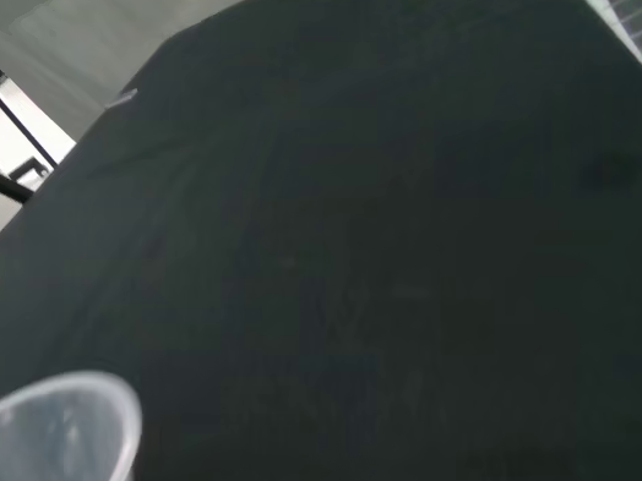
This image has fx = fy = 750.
From the camera's point of view, is pixel column 197, row 184 more than 50 inches away? Return a boolean.
false

What's the straight distance from pixel column 232, row 137 over to pixel column 151, row 444?
~12.0 inches

How far away from the viewer does pixel column 544, row 78 sit?
~16.8 inches

Distance of pixel column 197, row 184 relative to pixel column 544, row 78?
~10.3 inches

distance camera pixel column 615, row 422
~9.6 inches

